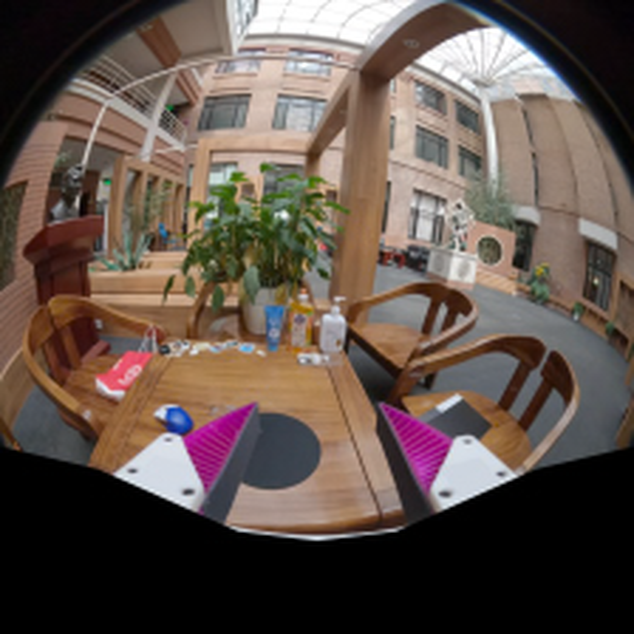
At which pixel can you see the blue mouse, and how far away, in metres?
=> column 176, row 420, 0.44 m
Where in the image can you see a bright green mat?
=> Not in the image.
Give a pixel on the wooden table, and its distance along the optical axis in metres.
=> column 318, row 397, 0.64 m
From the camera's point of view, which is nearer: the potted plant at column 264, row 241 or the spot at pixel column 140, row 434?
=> The spot at pixel column 140, row 434.
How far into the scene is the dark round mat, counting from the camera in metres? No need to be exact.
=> About 0.44 m.
